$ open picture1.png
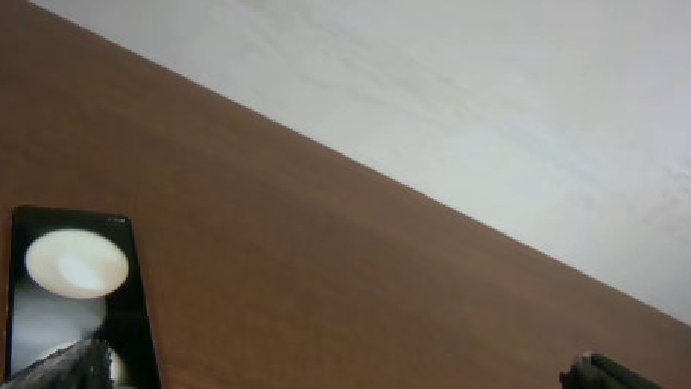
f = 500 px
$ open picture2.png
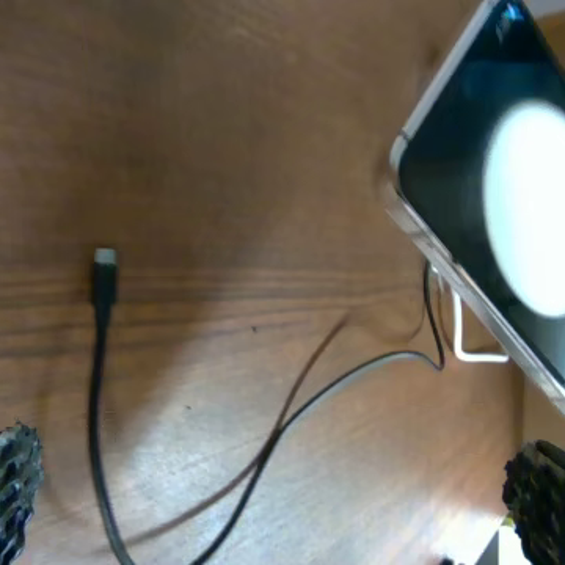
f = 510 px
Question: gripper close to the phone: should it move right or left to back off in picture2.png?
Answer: left

